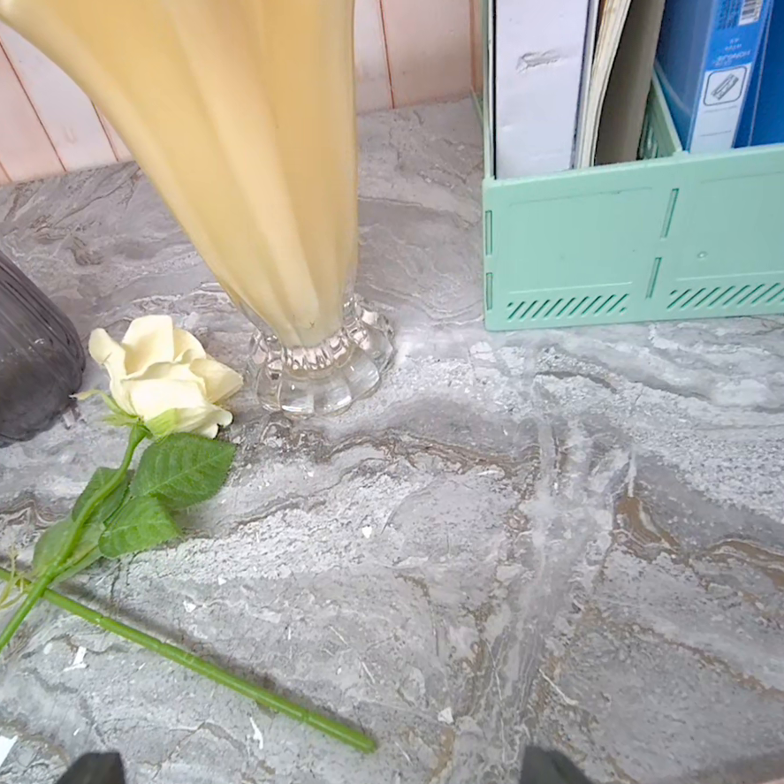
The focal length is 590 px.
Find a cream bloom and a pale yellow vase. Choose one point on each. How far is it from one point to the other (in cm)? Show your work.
Cream bloom: at (174, 386), depth ≈ 31.2 cm
Pale yellow vase: at (192, 18), depth ≈ 17.4 cm
Difference in the image plane ≈ 9.7 cm
Depth difference = 31.2 − 17.4 = 13.8 cm
Distance = √(difference in the image plane² + depth difference²) = √(9.7² + 13.8²) = 16.9 cm
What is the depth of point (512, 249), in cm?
30.3
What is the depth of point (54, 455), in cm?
38.2
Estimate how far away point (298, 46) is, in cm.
20.2
